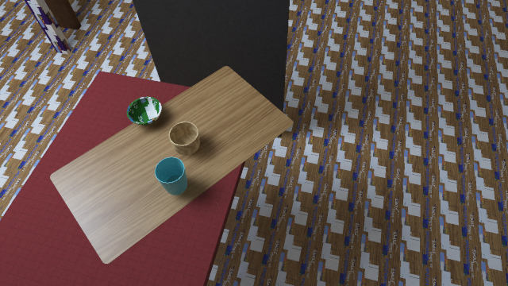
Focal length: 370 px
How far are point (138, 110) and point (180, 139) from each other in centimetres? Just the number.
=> 16.4
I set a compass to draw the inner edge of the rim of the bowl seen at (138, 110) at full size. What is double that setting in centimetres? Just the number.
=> 8.8
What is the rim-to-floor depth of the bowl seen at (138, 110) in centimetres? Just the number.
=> 3.2
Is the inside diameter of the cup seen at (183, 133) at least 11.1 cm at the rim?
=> No.
